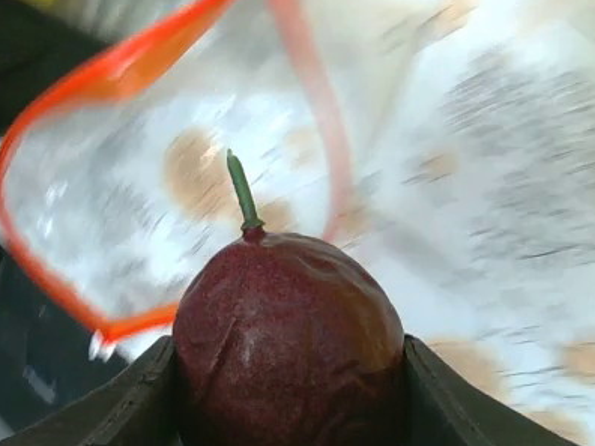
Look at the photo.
Looking at this photo, would you say the spot at pixel (217, 332) is nearer to the camera than the spot at pixel (591, 226)? Yes or no?
=> Yes.
If you measured from the camera, would the spot at pixel (185, 331) or the spot at pixel (528, 421) be closer?
=> The spot at pixel (528, 421).
I want to know how far the spot at pixel (307, 317) is from the spot at pixel (185, 331). Measure in millimetres. A rough figure will do.
=> 28 mm.
Which of these is closer to the viewer: the spot at pixel (80, 253) or the spot at pixel (307, 317)?
=> The spot at pixel (307, 317).
Estimate the true distance between the spot at pixel (591, 226) and the spot at pixel (217, 332). Measure in millimetres. A rough figure will do.
=> 148 mm.
quick q: the spot at pixel (179, 379) under 60 mm from the cam? Yes or no?
=> No.
The spot at pixel (80, 253) from the spot at pixel (179, 379), distance, in millimetres? A rough figure will do.
=> 223 mm.
